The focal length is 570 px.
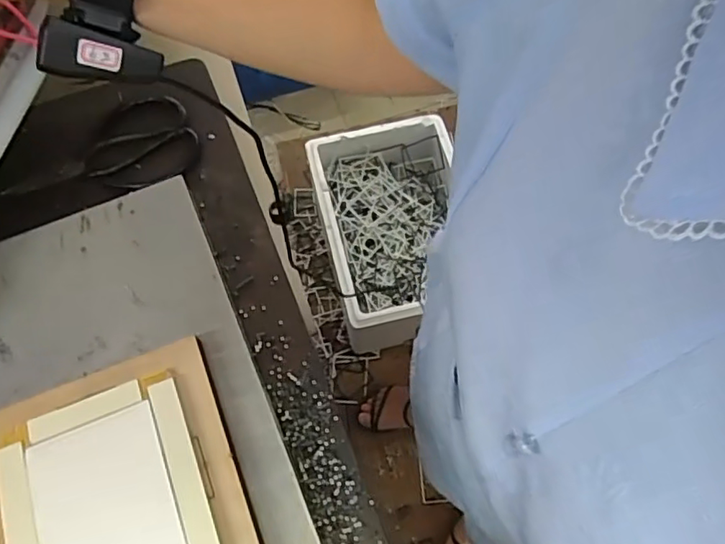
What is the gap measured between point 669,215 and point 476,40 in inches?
5.76

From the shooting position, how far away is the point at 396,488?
123.6cm

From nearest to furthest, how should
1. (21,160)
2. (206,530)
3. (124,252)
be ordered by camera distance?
(206,530)
(124,252)
(21,160)

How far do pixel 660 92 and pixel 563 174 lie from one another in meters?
0.050

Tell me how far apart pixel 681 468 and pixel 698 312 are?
6.1 centimetres

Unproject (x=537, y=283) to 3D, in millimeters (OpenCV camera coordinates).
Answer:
(80, 5, 261)

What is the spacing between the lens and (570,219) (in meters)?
0.245

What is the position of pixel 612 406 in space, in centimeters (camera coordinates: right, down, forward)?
(10.4, 5.6, 23.7)

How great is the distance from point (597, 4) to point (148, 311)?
14.17 inches

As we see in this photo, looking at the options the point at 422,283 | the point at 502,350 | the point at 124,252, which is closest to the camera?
the point at 502,350

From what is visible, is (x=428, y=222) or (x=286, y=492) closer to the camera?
(x=286, y=492)

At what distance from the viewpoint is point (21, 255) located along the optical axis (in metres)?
0.456

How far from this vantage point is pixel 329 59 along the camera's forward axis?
0.386m

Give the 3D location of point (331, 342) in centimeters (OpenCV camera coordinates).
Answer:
(-7.6, 17.2, 138.7)

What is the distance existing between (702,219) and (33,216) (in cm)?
50.7

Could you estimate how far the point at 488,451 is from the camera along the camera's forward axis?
1.039 feet

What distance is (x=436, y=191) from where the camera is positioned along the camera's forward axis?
1442 mm

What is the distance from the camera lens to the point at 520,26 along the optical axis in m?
0.270

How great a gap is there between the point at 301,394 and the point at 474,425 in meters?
0.158

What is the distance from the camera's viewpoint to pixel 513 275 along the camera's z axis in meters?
0.271

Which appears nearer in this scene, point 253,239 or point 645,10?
point 645,10

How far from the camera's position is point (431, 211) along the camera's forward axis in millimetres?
1390

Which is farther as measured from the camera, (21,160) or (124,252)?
(21,160)
